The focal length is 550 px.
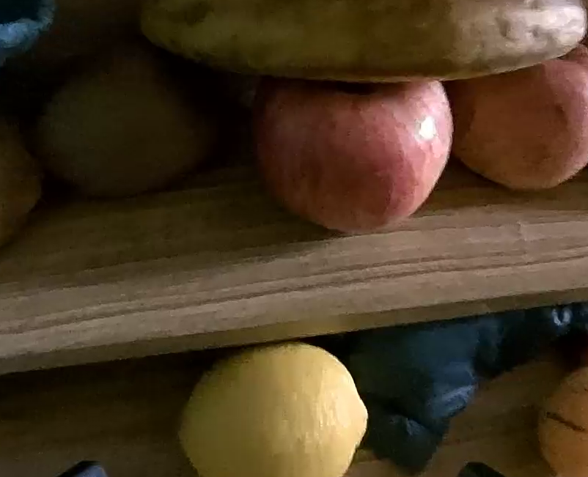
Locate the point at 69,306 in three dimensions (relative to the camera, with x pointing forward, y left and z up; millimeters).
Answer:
(159, 70, -20)

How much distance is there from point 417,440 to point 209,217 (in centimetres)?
11.5

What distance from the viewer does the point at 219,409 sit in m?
0.163

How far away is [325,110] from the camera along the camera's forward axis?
0.144 meters

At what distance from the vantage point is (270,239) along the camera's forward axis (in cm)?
17.8

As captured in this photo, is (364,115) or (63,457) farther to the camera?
(63,457)

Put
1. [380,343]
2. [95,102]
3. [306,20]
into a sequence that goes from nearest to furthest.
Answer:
[306,20] < [95,102] < [380,343]

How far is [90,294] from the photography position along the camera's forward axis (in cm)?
16.2

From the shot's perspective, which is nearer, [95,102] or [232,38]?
[232,38]

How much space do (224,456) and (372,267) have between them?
78mm

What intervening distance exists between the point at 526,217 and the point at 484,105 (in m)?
0.049

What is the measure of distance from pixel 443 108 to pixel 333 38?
0.151 ft

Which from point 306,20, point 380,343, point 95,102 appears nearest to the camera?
point 306,20

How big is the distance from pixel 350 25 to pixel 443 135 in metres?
0.047

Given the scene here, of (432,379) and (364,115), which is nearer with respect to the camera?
(364,115)

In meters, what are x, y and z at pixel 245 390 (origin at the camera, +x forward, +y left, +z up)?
(0.163, 0.015, -0.047)

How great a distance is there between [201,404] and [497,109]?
0.139 meters

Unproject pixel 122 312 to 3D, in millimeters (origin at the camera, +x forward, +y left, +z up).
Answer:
(160, 53, -22)

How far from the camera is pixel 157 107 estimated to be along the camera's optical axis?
6.38 inches

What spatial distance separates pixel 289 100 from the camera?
0.483ft

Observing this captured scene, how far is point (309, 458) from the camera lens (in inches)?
6.47

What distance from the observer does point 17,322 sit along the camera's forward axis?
0.155m

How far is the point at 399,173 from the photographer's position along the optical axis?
147 mm
